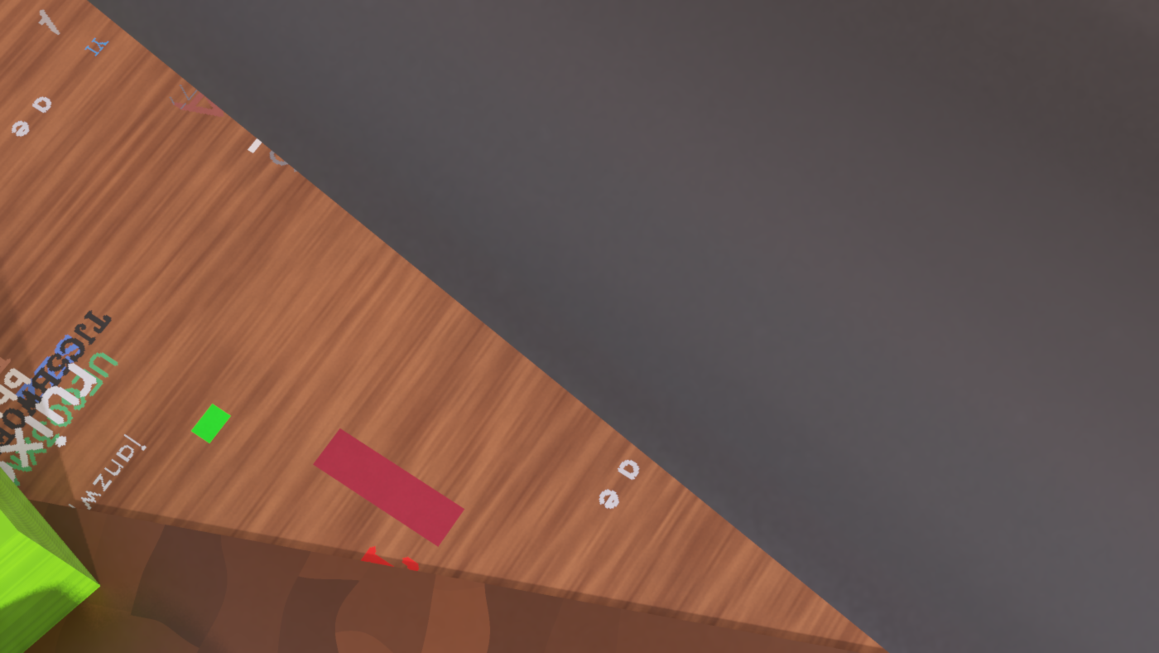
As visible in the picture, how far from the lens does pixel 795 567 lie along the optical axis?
141 mm

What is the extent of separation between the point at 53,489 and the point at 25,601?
0.05 metres

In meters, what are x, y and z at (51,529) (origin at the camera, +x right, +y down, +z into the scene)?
(-0.157, 0.060, 0.444)

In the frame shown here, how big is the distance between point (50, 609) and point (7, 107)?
0.584ft

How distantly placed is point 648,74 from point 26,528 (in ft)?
1.04

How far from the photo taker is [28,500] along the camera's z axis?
450mm

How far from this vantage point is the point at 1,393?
0.47 m

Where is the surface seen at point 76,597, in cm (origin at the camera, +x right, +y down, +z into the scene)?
(-14.6, 7.9, 43.4)

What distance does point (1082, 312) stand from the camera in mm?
115

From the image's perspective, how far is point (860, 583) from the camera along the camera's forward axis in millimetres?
134

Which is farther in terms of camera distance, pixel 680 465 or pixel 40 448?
pixel 40 448

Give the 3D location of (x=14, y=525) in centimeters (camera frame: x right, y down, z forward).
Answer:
(-14.4, 5.1, 38.2)

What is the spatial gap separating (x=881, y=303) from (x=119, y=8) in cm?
10.1

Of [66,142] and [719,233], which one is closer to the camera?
[719,233]

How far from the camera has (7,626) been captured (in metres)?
0.41

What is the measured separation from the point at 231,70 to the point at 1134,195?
0.10 metres

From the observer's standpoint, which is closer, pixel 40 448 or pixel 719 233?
pixel 719 233

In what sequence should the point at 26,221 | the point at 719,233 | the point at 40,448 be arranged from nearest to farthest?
the point at 719,233 → the point at 40,448 → the point at 26,221

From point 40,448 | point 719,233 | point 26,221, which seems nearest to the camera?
point 719,233

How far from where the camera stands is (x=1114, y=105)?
119 millimetres

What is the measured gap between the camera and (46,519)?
449 mm

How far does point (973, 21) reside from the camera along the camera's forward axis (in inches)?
4.89

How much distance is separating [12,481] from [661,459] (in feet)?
1.17
